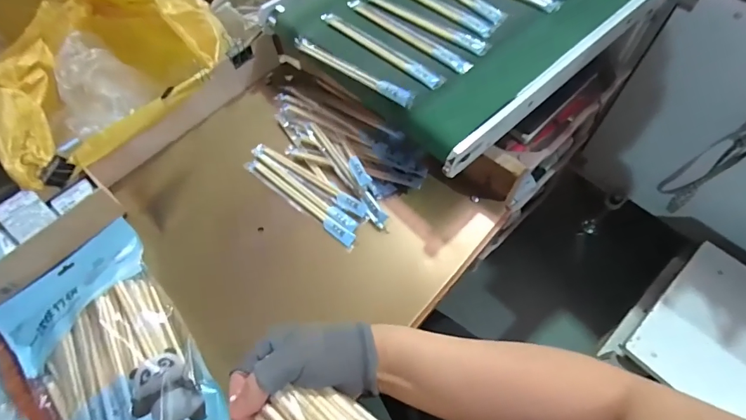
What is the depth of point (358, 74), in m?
0.56
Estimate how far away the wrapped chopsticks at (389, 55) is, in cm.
58.6
